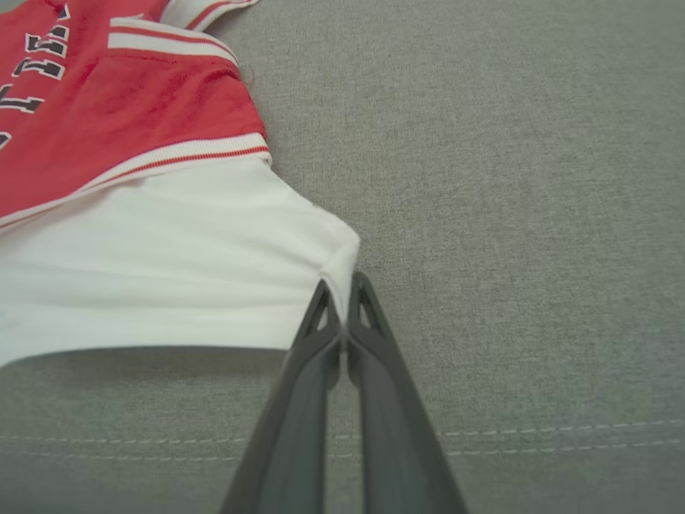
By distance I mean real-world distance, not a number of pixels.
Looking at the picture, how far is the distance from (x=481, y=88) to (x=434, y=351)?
0.460 ft

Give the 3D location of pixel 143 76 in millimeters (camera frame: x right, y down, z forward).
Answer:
(-104, -94, 177)

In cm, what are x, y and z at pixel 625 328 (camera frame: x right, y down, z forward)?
(10.2, 2.6, 12.7)

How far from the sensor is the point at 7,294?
0.128 meters

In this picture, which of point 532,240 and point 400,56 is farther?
point 400,56

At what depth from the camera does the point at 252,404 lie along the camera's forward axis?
127 mm

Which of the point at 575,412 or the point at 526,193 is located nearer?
the point at 575,412

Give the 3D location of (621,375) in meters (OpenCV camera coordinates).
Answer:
(0.097, 0.041, 0.122)

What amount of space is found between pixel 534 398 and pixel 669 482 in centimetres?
4.8

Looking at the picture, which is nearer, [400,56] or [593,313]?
[593,313]

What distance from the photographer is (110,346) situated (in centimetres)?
12.6

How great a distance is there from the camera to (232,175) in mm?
150

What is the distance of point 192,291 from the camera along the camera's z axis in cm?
13.1

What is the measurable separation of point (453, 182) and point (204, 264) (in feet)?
0.364

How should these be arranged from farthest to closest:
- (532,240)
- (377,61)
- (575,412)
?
(377,61)
(532,240)
(575,412)

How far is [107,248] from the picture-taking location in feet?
0.451

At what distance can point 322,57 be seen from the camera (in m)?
0.204

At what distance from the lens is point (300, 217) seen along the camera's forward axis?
0.453 feet

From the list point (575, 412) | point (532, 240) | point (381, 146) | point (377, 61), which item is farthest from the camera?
point (377, 61)

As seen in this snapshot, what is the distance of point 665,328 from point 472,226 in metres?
0.076

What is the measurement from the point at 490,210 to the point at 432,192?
0.083ft

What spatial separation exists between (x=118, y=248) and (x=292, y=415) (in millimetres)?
116

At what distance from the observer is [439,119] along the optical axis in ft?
0.570
